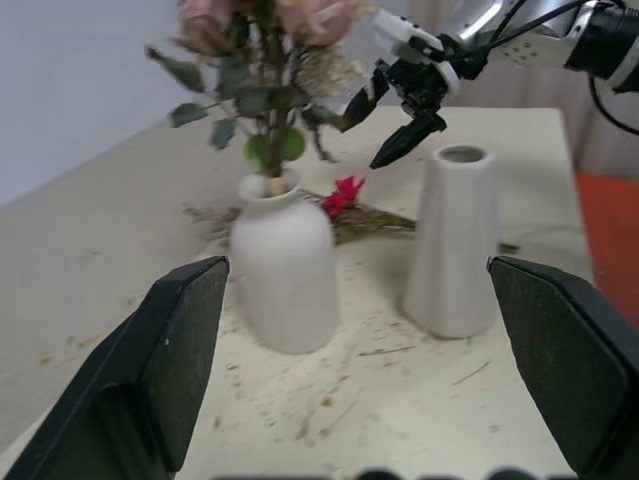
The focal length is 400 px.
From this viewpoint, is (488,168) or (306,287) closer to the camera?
(488,168)

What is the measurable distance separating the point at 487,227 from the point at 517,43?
0.629ft

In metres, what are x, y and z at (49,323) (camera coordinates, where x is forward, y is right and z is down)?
(0.365, -0.252, 0.076)

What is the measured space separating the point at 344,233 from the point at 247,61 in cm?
22.5

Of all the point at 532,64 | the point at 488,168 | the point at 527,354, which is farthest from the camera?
the point at 532,64

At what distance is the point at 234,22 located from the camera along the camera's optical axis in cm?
21.8

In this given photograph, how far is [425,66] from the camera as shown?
0.360 metres

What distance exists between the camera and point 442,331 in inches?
11.82

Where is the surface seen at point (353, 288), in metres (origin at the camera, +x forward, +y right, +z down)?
(0.365, 0.032, 0.042)

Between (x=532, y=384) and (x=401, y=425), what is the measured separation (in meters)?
0.194

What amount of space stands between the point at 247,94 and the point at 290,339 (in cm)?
17.5

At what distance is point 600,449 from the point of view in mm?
64

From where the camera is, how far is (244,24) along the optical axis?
220 millimetres

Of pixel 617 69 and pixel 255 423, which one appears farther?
pixel 617 69

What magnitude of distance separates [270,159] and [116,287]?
24.1 cm

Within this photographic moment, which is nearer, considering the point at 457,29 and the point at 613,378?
the point at 613,378

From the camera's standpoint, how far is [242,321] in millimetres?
343

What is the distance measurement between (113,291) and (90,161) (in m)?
0.399

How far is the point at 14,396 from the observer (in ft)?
0.992

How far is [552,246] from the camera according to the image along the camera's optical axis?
1.265ft

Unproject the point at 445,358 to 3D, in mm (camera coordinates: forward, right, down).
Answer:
(294, 95, 87)

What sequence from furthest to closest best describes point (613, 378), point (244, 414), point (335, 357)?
point (335, 357) → point (244, 414) → point (613, 378)

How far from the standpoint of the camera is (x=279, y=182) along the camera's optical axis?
0.271m
